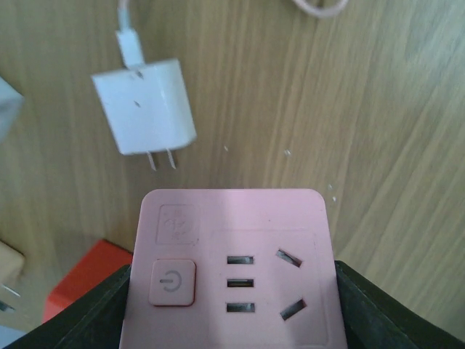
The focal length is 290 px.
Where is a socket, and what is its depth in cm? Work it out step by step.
Pixel: (257, 243)
Opposite edges: (131, 269), (334, 269)
Size in the image = 334 - 131 = 203 px
Real size ≈ 5.8 cm
Depth = focal length · real size / size in the image = 290 · 5.8 / 203 = 8.3 cm
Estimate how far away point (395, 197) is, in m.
0.164
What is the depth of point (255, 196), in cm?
9.1
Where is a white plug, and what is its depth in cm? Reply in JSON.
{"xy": [11, 99], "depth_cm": 17.4}
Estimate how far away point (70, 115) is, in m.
0.183
